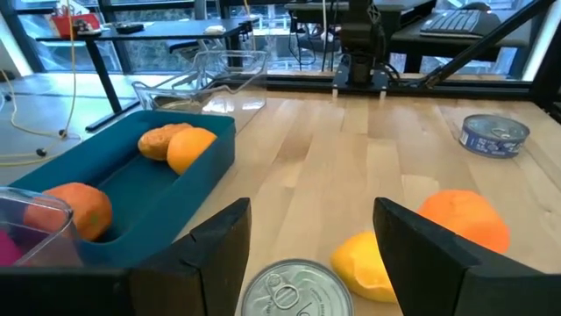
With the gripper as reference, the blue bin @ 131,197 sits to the left.
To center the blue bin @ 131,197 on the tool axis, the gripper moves 22.1cm left and 12.7cm down.
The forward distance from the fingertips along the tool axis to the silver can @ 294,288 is 8.4cm.
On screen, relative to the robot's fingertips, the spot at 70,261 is lower.
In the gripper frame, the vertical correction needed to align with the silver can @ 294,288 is 12.1cm down.
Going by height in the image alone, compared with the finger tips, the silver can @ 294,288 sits lower.
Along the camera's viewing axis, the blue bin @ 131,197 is 39.0cm out.
